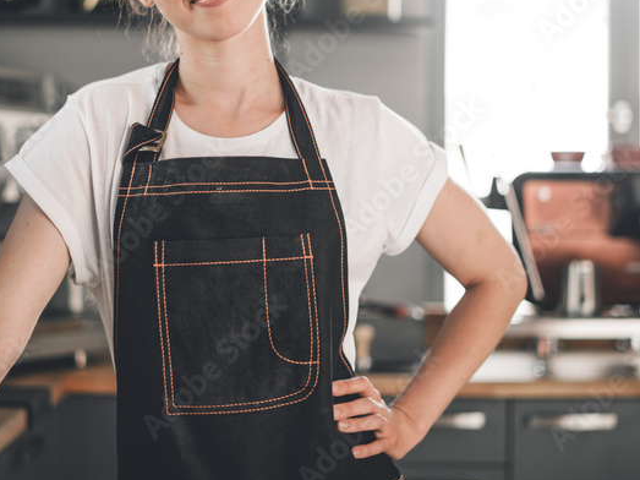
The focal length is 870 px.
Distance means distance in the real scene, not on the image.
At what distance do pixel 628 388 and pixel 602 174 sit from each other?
20.0 inches

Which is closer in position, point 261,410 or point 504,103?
point 261,410

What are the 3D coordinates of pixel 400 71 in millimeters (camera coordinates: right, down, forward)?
(241, -505, 2603)

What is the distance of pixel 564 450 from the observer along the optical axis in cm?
202

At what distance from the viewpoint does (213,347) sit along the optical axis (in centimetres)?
103

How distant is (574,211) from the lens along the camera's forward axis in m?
2.15

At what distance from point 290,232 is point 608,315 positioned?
4.34 ft

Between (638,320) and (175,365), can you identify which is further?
(638,320)

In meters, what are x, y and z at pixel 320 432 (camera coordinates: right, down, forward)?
(0.00, 0.23, 1.06)

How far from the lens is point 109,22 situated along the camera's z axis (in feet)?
7.97

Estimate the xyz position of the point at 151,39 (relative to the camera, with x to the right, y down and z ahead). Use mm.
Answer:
(-252, -299, 1275)

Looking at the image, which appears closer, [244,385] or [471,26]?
[244,385]

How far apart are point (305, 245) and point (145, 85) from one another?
29 cm

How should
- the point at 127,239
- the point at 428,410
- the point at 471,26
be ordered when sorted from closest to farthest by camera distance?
the point at 127,239 → the point at 428,410 → the point at 471,26

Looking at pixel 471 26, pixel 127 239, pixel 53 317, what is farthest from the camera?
pixel 471 26

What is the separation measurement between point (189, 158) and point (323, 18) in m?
1.58

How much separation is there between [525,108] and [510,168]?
0.67 ft

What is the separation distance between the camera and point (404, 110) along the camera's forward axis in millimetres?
2605

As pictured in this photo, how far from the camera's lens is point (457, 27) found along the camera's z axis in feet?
8.85

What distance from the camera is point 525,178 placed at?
2.12m

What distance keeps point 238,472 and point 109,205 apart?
35 centimetres

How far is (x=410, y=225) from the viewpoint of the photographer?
1.14m

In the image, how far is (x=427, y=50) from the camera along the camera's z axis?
2.64m
